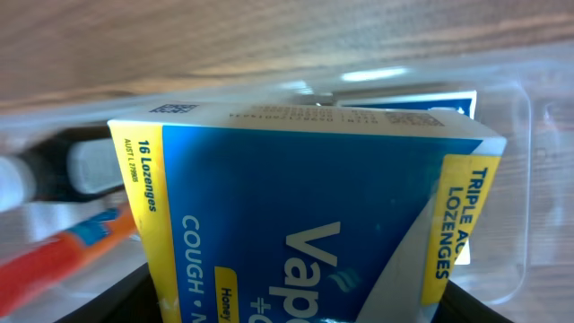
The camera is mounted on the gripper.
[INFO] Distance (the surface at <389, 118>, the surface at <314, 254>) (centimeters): 3.3
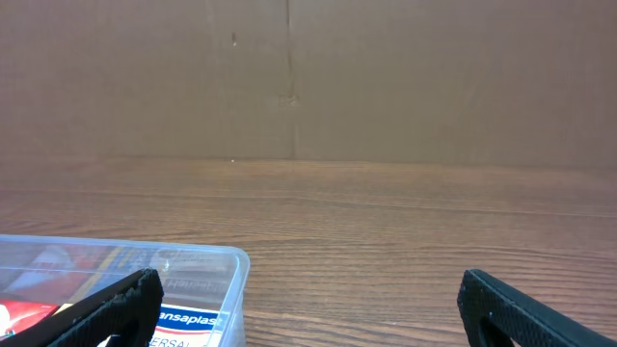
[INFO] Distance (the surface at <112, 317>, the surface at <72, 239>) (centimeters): 23.3
